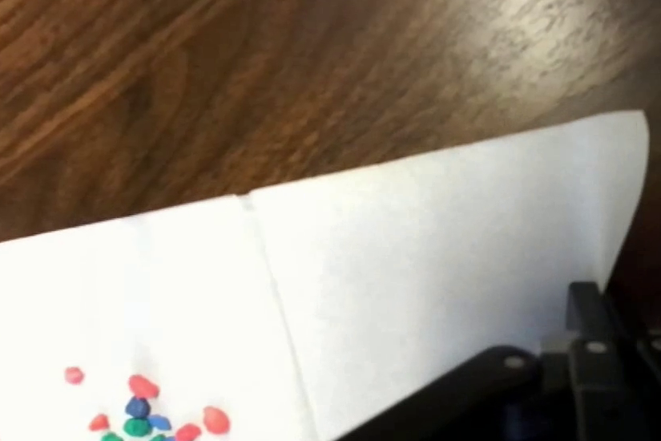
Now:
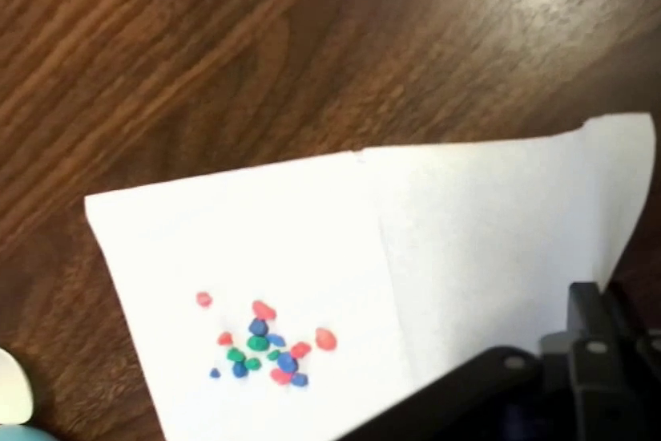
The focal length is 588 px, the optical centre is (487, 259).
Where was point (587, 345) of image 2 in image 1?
on the gripper
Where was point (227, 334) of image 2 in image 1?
[102, 417]
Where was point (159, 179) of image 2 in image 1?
[30, 229]
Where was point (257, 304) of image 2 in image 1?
[135, 379]
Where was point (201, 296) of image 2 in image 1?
[71, 371]
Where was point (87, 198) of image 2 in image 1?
out of view
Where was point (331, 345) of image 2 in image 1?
[223, 428]
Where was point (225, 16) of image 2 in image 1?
[116, 44]
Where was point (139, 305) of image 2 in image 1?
[1, 373]
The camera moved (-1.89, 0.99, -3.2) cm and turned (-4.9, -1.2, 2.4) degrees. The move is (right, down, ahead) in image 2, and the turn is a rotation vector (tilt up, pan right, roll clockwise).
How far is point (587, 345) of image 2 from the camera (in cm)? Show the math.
Match in image 1: it moves with the camera, so can't triangulate
Depth ≈ 12.7 cm
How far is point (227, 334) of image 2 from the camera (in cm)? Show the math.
Match in image 1: (102, 417)
Lens distortion: small
With the camera's turn undone = (102, 417) rotated by (4.9, 1.2, -2.4) degrees = (132, 378)
Disparity in x = 132 - 227 = -95 px
Pixels from centre = 132 - 487 = -355 px
Depth = (focal length · move right - pixels from centre · move ahead) / disparity = (588 · (-1.89) - (-355) · (-3.2)) / (-95) = (-1111.32 - 1136) / (-95) = -2247.32 / (-95) = 23.7 cm
